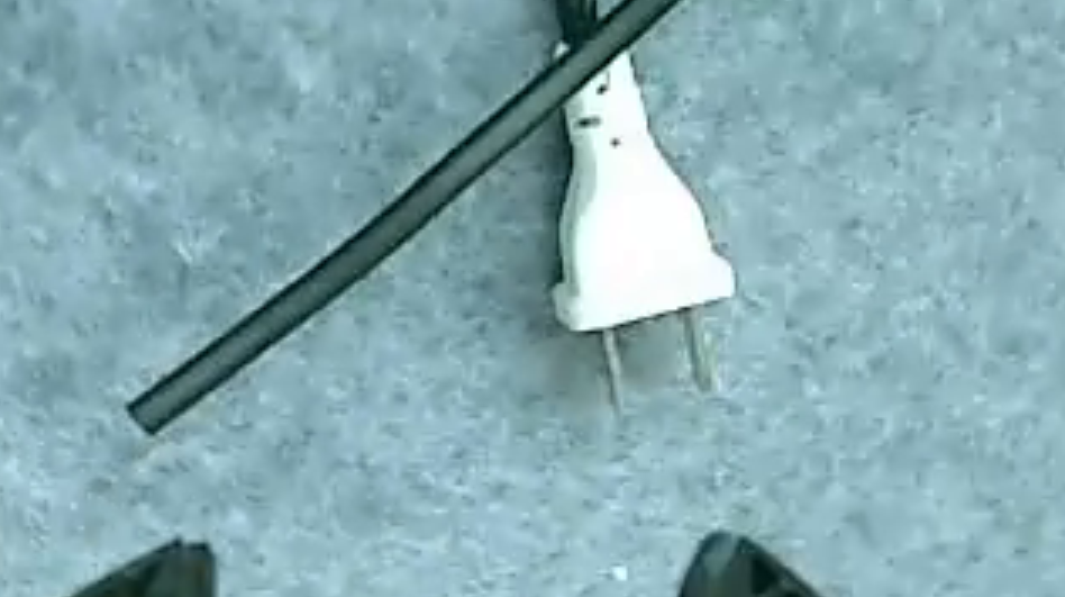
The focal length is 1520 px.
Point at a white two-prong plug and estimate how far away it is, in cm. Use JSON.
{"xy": [642, 258], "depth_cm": 20.7}
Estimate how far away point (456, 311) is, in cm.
21.8
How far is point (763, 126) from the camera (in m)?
0.216
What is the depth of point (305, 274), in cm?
20.5
